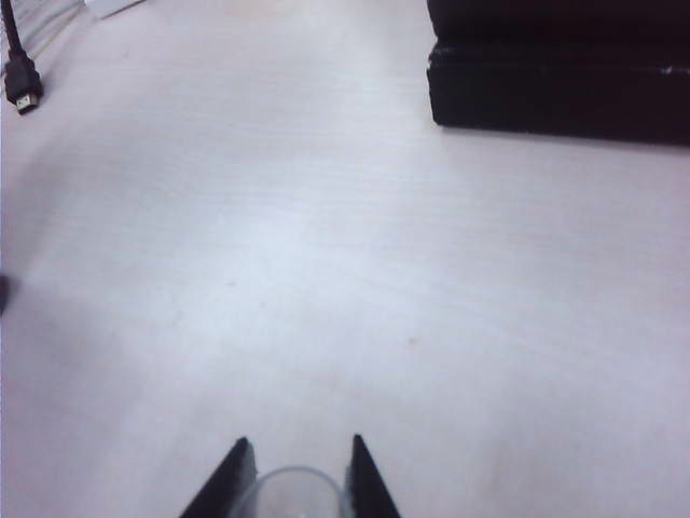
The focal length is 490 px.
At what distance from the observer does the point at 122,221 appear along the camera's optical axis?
22.1 centimetres

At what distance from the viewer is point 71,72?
32.2 cm

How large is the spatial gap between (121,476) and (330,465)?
0.07 m

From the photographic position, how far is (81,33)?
0.35m

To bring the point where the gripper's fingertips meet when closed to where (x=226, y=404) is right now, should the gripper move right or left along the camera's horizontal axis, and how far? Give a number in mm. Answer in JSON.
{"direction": "left", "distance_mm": 30}

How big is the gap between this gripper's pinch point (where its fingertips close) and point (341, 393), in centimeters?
5.0

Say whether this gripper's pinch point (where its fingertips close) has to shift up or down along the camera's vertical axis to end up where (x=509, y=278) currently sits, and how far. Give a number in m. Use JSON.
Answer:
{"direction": "up", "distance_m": 0.031}

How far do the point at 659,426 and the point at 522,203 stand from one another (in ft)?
0.24

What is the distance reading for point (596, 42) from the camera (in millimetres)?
147

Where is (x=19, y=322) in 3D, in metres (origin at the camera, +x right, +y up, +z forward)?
(-0.139, -0.027, 0.207)

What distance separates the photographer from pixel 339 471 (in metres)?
0.13

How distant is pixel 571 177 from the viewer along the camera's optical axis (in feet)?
0.52

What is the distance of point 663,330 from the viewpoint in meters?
0.13

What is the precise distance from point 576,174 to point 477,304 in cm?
5.6

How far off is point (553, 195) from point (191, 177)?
0.501ft

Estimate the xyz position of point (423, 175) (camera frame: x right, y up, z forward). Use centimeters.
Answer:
(2.6, 3.0, 18.0)

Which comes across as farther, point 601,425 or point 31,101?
point 31,101

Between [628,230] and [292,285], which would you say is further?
[292,285]

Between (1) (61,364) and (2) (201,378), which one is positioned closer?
(2) (201,378)

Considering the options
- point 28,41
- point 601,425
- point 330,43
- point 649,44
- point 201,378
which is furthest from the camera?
point 28,41

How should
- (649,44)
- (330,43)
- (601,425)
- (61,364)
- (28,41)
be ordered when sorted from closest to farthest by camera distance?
(601,425) < (649,44) < (61,364) < (330,43) < (28,41)

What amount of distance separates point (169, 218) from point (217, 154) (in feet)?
0.12

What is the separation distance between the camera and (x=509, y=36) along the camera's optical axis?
158 millimetres

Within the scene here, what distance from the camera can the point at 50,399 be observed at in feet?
0.59

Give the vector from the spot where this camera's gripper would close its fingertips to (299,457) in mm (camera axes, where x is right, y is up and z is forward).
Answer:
(-6, -19, 43)

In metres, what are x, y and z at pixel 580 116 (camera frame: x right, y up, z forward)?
(0.074, 0.046, 0.159)
